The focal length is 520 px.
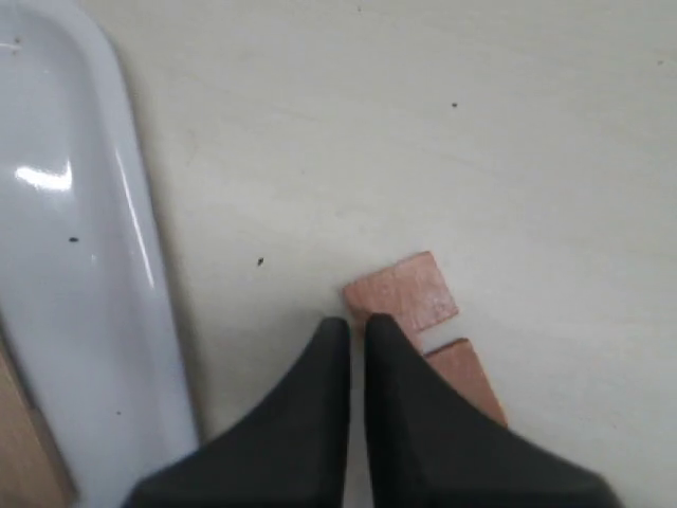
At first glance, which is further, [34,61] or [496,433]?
[34,61]

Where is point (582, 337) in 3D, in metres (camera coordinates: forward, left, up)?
(0.139, -0.065, -0.028)

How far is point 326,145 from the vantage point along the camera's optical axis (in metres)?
0.140

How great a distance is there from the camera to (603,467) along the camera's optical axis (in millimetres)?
137

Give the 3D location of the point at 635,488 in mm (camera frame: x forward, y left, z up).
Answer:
(137, -78, -67)

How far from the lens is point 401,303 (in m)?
0.135

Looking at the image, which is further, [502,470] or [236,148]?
[236,148]

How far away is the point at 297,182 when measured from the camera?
0.455 ft

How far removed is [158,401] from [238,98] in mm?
80

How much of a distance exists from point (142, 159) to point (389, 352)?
0.267ft

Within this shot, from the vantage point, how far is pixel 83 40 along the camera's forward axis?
0.134 m

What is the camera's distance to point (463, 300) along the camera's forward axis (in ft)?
0.454

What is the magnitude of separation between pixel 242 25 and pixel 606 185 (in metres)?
0.108

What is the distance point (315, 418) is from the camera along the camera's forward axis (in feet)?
0.241

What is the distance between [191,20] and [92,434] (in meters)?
0.109

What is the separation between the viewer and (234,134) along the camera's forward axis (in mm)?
139

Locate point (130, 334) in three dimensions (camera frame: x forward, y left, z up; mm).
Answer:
(131, 52, -26)

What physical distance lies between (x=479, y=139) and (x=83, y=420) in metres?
0.125

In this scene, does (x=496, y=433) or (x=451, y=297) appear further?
(x=451, y=297)

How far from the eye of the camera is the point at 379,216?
0.456 feet

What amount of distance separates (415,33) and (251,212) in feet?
0.218
